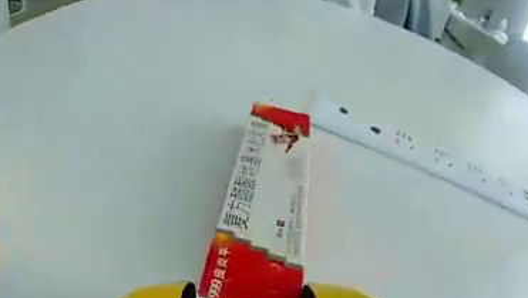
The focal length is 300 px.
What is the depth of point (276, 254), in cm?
11.8
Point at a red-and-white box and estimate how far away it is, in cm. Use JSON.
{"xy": [252, 278], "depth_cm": 10.8}
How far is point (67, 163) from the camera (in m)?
0.163
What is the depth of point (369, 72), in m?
0.351
